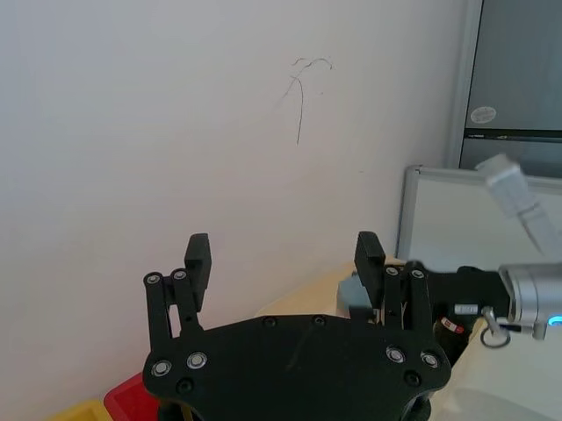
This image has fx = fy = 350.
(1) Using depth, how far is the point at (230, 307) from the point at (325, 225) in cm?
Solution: 25.7
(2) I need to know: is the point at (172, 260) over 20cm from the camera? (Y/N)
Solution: Y
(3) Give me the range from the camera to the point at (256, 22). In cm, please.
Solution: 49.3
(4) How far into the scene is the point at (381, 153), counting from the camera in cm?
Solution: 81.2
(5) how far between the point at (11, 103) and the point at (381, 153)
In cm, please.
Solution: 69.4
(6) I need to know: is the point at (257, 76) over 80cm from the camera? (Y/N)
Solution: N
